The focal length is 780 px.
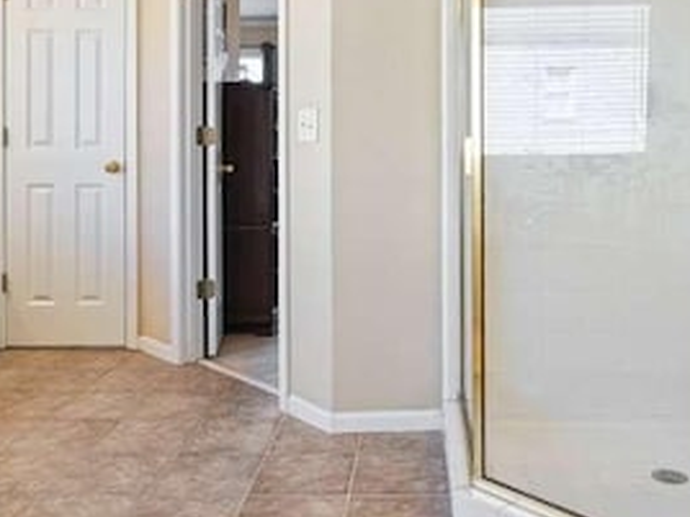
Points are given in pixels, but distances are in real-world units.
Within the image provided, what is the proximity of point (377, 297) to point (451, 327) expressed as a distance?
291mm

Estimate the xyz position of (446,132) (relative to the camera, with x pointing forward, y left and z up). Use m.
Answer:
(2.76, -0.37, 0.46)

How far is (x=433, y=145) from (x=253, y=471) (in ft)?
4.06

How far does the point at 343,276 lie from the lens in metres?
2.88

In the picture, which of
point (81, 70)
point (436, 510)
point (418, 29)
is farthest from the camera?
point (81, 70)

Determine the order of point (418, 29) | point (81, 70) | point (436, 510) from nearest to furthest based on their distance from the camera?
point (436, 510)
point (418, 29)
point (81, 70)

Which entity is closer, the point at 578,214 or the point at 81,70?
the point at 578,214

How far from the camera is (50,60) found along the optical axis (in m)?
3.89

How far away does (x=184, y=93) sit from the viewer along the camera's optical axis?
3.64 metres

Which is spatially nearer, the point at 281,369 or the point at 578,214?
the point at 578,214

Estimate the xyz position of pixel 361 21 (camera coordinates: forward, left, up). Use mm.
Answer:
(2748, -63, 861)

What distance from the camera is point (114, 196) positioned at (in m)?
3.94

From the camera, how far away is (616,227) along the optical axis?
2.53 m

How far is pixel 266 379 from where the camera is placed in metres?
3.54

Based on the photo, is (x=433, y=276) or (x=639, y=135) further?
(x=433, y=276)

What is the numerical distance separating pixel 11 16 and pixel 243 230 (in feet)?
5.06

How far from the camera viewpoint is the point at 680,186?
6.87 feet

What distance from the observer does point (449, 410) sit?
277 centimetres

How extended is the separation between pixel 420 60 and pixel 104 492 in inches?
67.5

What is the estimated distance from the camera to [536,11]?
8.22 ft

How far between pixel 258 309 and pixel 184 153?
104 cm

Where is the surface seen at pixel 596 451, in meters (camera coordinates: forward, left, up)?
(2.36, -0.75, -0.56)

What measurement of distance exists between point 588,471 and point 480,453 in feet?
0.99
